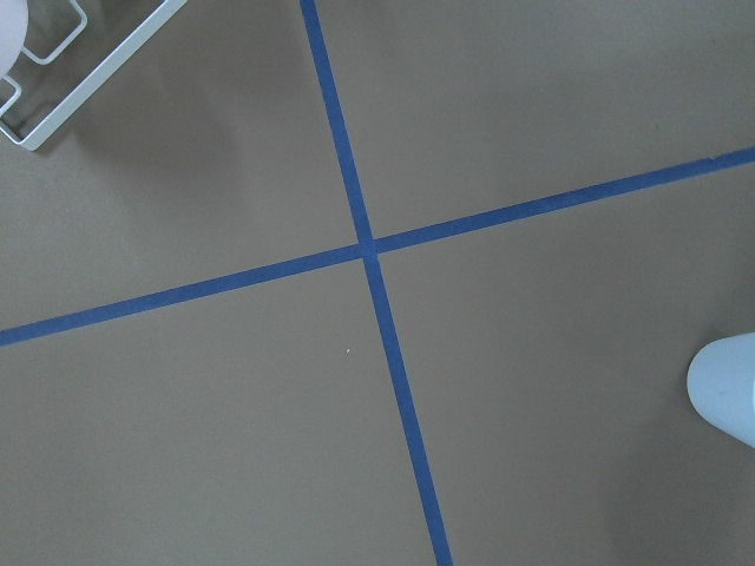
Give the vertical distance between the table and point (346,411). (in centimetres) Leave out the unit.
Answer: 0.0
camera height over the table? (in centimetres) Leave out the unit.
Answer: 36.1
